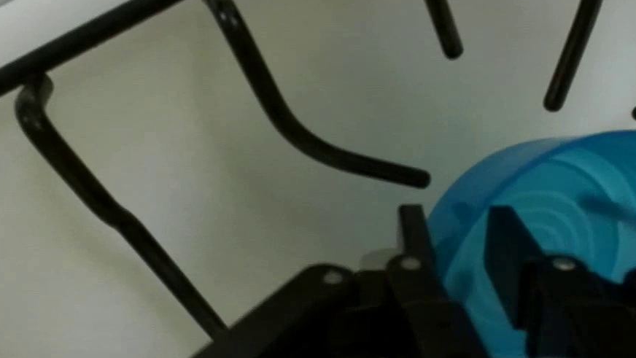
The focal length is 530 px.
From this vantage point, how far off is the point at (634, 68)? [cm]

Looks like 22.8cm.

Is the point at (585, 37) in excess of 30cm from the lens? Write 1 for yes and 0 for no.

0

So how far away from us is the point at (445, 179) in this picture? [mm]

Roughly 225mm.

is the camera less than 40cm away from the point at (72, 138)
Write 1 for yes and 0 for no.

1

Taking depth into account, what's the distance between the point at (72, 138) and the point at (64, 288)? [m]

Looks like 0.058m.

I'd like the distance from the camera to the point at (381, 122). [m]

It's about 0.209m away.

